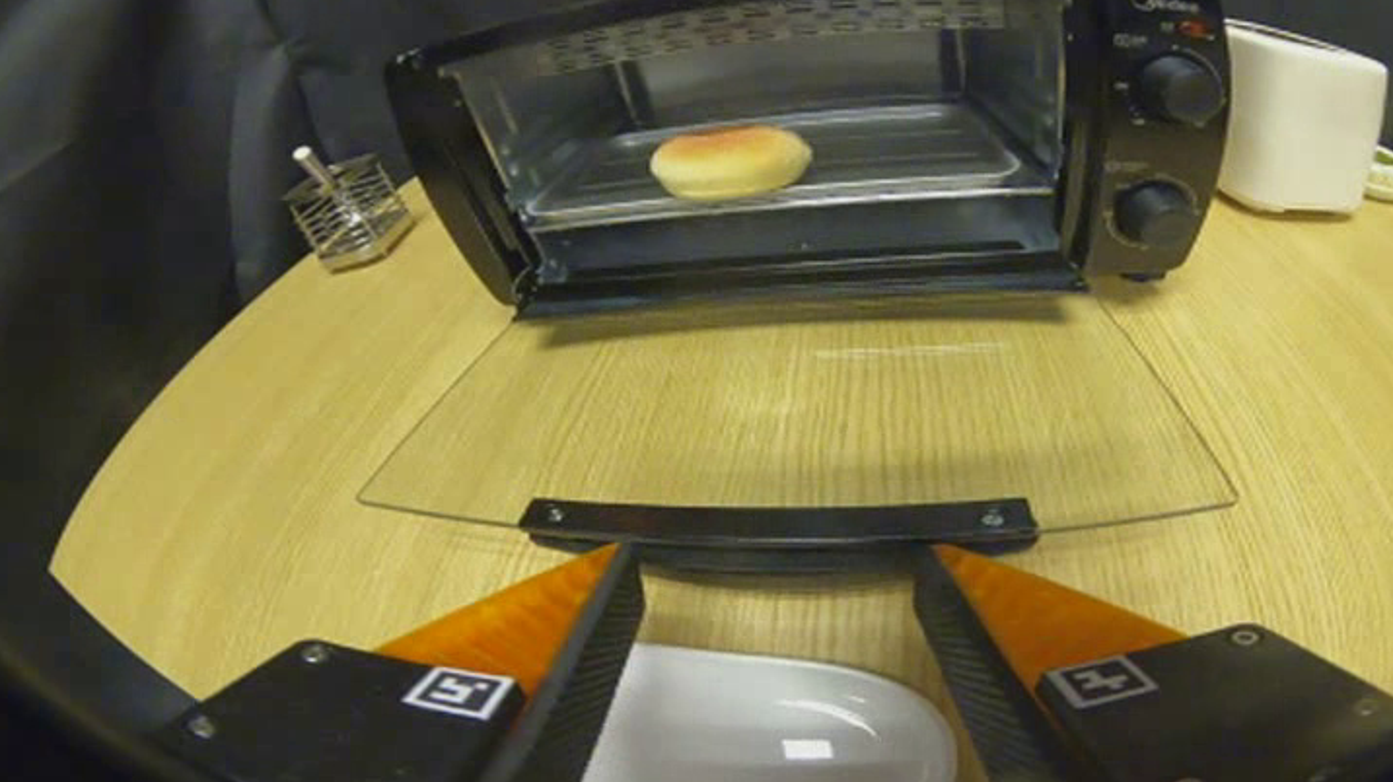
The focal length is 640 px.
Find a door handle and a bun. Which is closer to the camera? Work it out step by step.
Door handle: pixel (779, 518), depth: about 19.4 cm
Bun: pixel (730, 160), depth: about 27.0 cm
Comparison: 19.4 < 27.0
Closer: door handle
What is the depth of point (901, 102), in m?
0.43
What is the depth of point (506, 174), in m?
0.30
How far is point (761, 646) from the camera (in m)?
0.18
